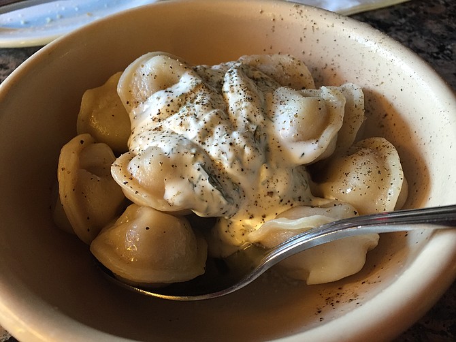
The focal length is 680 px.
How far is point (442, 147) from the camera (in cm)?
21.3
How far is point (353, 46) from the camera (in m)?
0.248
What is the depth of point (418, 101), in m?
0.227
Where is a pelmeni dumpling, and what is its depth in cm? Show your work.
Position in the image: (320, 255)
Edges: (258, 229), (365, 255)
Size in the image = sqrt((365 - 258)**2 + (255 - 229)**2) = 110 px
Real size ~ 3.4 cm
Distance from the camera = focal length * real size / size in the image = 680 * 3.4 / 110 = 21.0 cm
